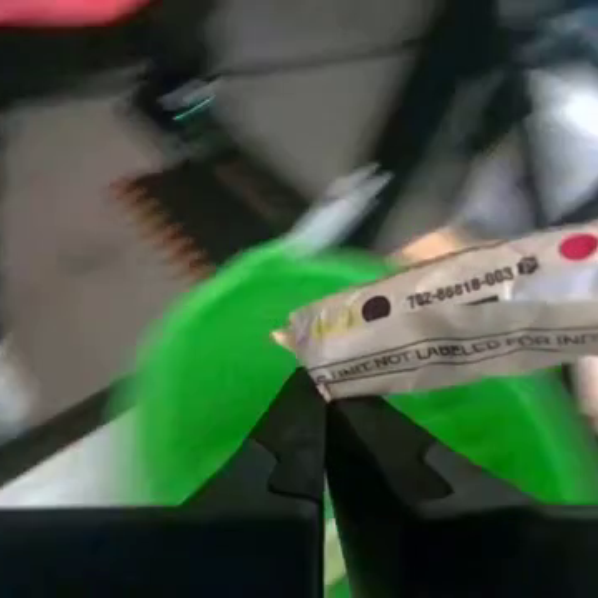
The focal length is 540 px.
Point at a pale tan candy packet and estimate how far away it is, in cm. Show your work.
Location: (519, 316)
Edge pixels: (491, 242), (507, 374)
Apparent size = √((507 − 491)² + (374 − 242)²) = 133 px
Real size ≈ 2.2 cm
Distance from the camera = focal length × real size ÷ apparent size = 540 × 2.2 ÷ 133 = 8.9 cm
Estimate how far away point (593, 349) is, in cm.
8.5
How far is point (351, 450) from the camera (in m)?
0.080
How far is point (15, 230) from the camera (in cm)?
150.0
